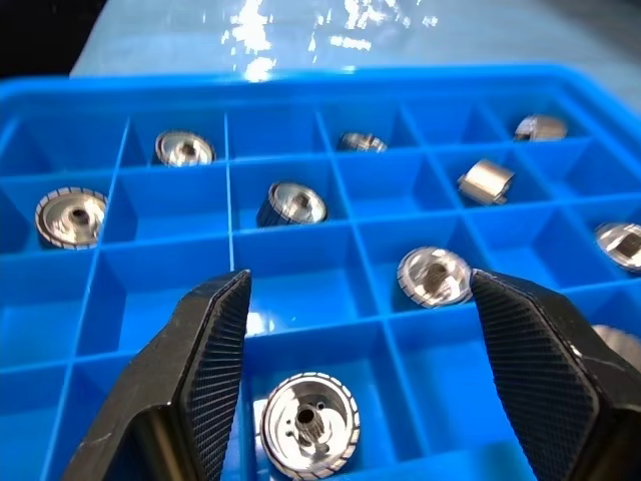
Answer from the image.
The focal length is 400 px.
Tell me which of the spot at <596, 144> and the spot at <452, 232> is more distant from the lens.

The spot at <596, 144>.

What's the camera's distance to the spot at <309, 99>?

Approx. 232 mm.

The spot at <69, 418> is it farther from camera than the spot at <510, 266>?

No.

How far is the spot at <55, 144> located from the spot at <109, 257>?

Approx. 101 mm.

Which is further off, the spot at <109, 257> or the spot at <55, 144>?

The spot at <55, 144>.

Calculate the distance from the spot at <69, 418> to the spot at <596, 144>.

Approx. 292 mm.

